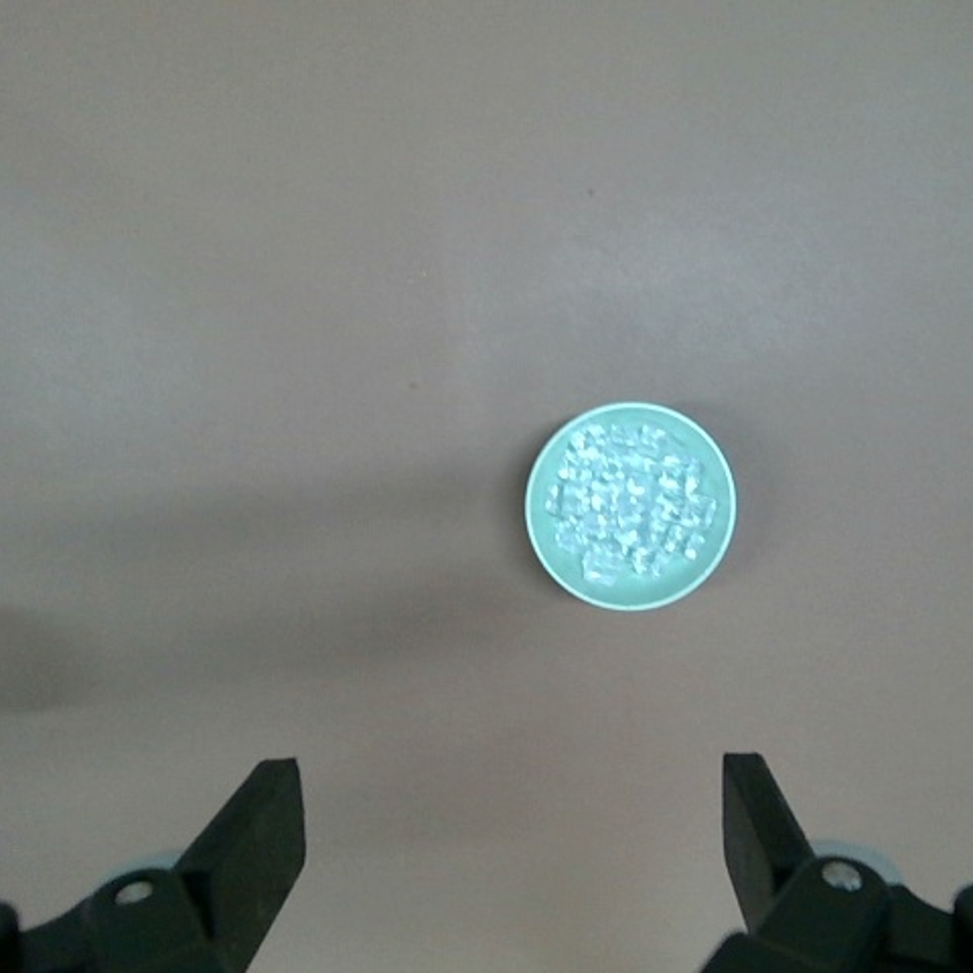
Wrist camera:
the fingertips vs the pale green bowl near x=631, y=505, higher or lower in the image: lower
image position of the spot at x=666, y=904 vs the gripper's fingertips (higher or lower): lower
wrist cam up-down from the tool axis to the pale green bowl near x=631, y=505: 0.6 cm up
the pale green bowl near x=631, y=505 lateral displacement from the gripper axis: 6.0 cm to the right
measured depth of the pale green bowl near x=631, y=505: 53.4 cm
